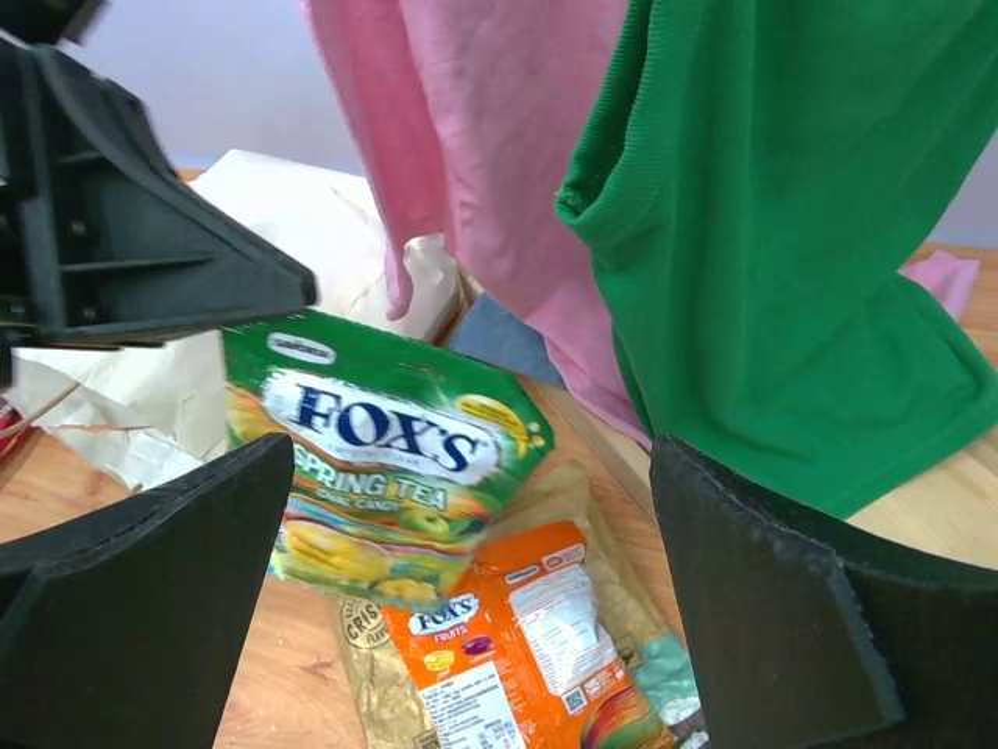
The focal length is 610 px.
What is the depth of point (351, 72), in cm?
27.5
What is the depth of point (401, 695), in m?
0.388
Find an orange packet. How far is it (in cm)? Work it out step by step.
Location: (515, 667)
Edges: (428, 712), (606, 633)
Size in pixels = sqrt((606 - 428)^2 + (712 - 633)^2) = 195 px
True size ≈ 11.2 cm
Distance = focal length * true size / size in pixels = 610 * 11.2 / 195 = 35.0 cm
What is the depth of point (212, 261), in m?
0.212
